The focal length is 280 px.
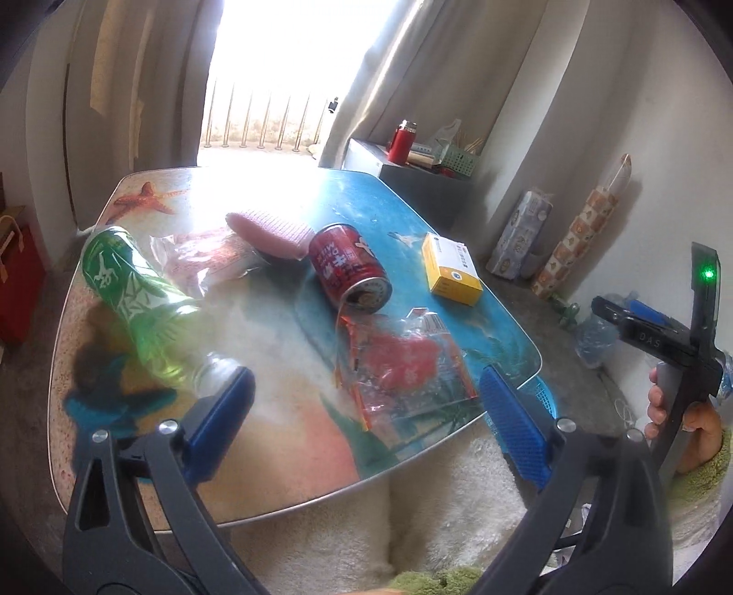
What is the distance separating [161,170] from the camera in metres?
0.405

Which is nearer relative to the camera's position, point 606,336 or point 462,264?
point 462,264

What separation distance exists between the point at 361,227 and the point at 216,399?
0.393m

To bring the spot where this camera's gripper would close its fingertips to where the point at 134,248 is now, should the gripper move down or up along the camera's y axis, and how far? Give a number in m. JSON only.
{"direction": "up", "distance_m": 0.074}

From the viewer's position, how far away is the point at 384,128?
1198 mm

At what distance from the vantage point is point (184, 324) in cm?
16.1

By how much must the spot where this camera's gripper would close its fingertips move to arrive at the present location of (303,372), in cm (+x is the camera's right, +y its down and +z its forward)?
(-5.7, 3.5, 10.3)

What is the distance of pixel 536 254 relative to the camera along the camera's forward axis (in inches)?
59.55

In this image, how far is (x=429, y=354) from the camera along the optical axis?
0.264 metres

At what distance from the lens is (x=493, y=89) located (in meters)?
1.103

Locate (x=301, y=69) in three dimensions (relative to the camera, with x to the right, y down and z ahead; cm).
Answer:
(-49.7, -163.4, 154.8)

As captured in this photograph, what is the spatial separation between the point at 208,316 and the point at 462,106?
1.503 meters

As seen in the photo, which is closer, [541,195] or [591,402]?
[591,402]

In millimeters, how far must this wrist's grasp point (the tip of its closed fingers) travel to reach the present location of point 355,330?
101

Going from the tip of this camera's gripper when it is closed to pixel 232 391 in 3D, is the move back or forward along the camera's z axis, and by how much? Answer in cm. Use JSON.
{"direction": "back", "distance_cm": 4.2}

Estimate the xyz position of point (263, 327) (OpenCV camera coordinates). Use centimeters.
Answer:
(-9.9, 3.3, 25.3)

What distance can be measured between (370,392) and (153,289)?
0.642 ft

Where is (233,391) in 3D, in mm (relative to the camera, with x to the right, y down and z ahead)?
(-49, 36, 89)

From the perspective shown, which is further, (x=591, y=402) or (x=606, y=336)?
(x=606, y=336)

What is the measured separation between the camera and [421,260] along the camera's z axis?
1.411 feet

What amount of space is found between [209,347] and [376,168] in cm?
100.7

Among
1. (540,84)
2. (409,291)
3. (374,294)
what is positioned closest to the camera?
(374,294)

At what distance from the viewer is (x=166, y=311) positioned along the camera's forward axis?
15.6 cm

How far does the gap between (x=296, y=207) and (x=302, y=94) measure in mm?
1905

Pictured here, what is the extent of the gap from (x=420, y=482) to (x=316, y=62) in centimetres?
232.9

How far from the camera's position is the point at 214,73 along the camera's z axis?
130.6 cm

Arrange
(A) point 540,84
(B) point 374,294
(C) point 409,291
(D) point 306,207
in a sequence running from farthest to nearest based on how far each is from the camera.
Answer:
(A) point 540,84
(D) point 306,207
(C) point 409,291
(B) point 374,294
